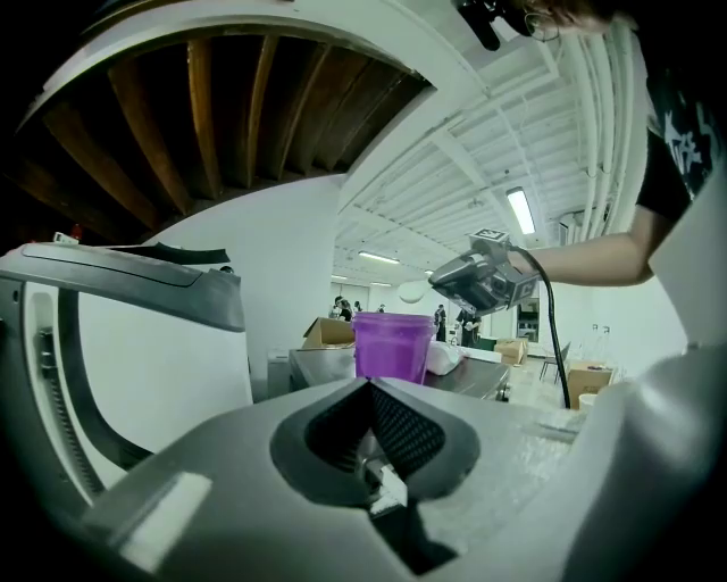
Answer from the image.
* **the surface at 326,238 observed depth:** 1.695 m
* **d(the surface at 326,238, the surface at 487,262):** 1.643 m
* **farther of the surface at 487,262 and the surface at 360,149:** The surface at 360,149
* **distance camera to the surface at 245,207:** 1.178 m
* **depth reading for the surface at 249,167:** 0.919 m
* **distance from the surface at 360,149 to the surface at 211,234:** 1.554 m
